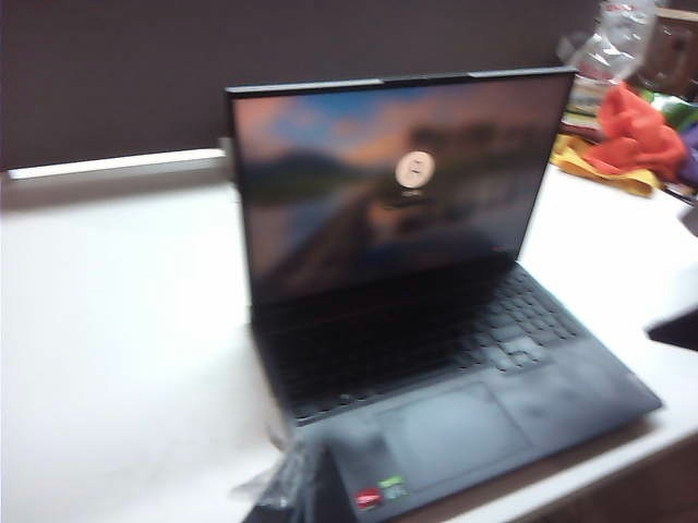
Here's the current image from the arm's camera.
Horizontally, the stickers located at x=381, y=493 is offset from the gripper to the right.
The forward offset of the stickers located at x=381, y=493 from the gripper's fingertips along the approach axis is 7.6 inches.
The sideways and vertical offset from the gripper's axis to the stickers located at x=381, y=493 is 1.0 inches right and 10.7 inches down.
